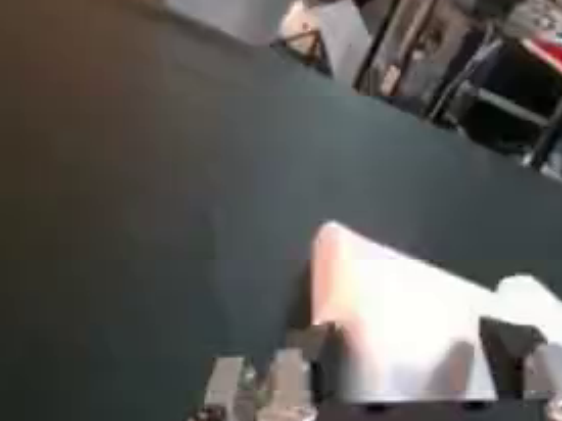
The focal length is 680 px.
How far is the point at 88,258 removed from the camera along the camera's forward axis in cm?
27.1

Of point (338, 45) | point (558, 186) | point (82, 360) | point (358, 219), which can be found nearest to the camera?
point (82, 360)

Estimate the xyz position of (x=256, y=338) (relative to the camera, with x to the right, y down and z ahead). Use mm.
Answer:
(-8, 49, 266)

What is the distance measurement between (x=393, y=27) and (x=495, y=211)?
3248 millimetres

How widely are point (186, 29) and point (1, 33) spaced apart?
0.605 ft

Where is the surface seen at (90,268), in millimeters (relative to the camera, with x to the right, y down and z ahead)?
(-70, 21, 267)

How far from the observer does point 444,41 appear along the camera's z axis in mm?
2754

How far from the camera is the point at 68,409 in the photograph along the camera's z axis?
0.209 m

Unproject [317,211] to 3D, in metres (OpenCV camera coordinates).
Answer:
(0.022, 0.000, 0.376)

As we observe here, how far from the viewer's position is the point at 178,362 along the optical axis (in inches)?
9.47

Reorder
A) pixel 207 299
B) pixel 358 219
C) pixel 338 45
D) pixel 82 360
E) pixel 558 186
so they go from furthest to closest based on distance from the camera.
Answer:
pixel 338 45 → pixel 558 186 → pixel 358 219 → pixel 207 299 → pixel 82 360

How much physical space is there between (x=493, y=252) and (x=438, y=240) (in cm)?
4.4

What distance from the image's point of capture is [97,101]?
39.0 cm

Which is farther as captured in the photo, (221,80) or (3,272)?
(221,80)

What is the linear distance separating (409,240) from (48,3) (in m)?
0.303

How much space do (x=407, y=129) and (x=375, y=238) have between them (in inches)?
9.08

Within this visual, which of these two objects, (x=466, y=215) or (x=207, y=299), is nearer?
(x=207, y=299)

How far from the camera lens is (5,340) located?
0.223m

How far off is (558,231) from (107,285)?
14.67 inches

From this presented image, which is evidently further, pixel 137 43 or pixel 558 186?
pixel 558 186

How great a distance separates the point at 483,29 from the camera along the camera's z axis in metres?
2.267

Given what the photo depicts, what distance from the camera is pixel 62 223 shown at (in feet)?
0.931

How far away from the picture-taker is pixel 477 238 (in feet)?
1.413
